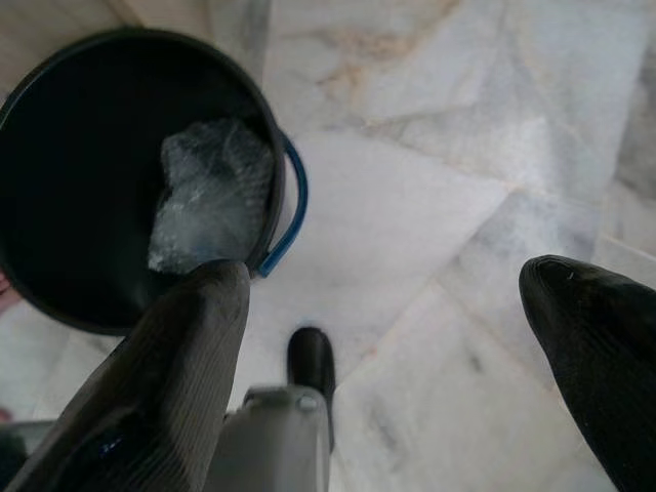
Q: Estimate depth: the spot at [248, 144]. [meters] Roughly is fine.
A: Roughly 0.48 meters.
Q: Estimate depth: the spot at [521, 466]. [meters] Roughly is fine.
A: Roughly 0.60 meters.
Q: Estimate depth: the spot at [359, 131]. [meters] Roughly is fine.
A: Roughly 0.65 meters.
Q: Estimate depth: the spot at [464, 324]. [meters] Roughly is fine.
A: Roughly 0.62 meters.
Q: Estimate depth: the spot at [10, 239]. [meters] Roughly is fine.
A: Roughly 0.38 meters.
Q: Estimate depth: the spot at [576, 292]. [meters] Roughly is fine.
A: Roughly 0.08 meters.
